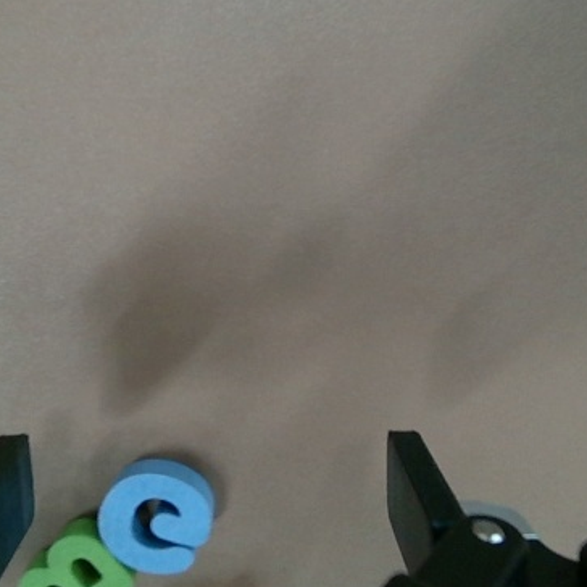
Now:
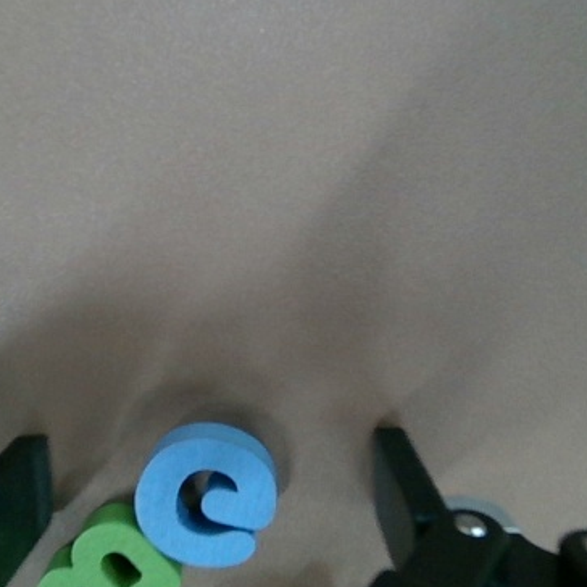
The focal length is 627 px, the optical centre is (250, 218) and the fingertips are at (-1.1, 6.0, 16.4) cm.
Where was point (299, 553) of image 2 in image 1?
[231, 565]
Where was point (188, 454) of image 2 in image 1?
[141, 485]
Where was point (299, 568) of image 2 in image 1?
[230, 576]
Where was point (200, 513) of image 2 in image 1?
[150, 532]
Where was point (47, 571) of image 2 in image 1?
[27, 570]
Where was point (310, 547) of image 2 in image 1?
[240, 560]
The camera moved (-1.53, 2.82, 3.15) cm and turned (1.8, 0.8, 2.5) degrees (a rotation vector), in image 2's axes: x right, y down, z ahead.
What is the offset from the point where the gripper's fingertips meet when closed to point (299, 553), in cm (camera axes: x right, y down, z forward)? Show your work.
In image 1: (231, 565)
Lens distortion: small
Without the rotation = (231, 565) rotated by (-1.8, -0.8, -2.5) degrees = (238, 592)
Disparity in x = 238 − 299 = -61 px
Pixels from centre = 238 − 250 = -12 px
Depth = (focal length × move right − pixels from centre × move ahead) / disparity = (627 × (-1.53) − (-12) × 3.15) / (-61) = (-959.31 − (-37.8)) / (-61) = -921.51 / (-61) = 15.1 cm
Right of the camera = (x − centre x) × depth / focal length = (299 − 250) × 15.1 / 627 = 1.2 cm
Down from the camera = (y − centre y) × depth / focal length = (553 − 218) × 15.1 / 627 = 8.1 cm
From the fingertips = (right, down, depth) − fingertips = (1.2, 8.1, 15.1) − (-1.1, 6.0, 16.4) = (2.3, 2.1, -1.3) cm
Between the fingers? no
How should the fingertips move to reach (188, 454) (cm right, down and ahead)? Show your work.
In image 1: (141, 485)
Lens distortion: small
Without the rotation = (141, 485) rotated by (-1.8, -0.8, -2.5) degrees = (143, 514)
Disparity in y = 514 − 454 = 60 px
Pixels from centre = 514 − 218 = 296 px
Depth = (focal length × move down − pixels from centre × move ahead) / disparity = (627 × 2.82 − 296 × 3.15) / 60 = (1768.14 − 932.4) / 60 = 835.74 / 60 = 13.9 cm
Right of the camera = (x − centre x) × depth / focal length = (188 − 250) × 13.9 / 627 = -1.4 cm
Down from the camera = (y − centre y) × depth / focal length = (454 − 218) × 13.9 / 627 = 5.2 cm
From the fingertips = (right, down, depth) − fingertips = (-1.4, 5.2, 13.9) − (-1.1, 6.0, 16.4) = (-0.3, -0.8, -2.5) cm
Between the fingers? yes
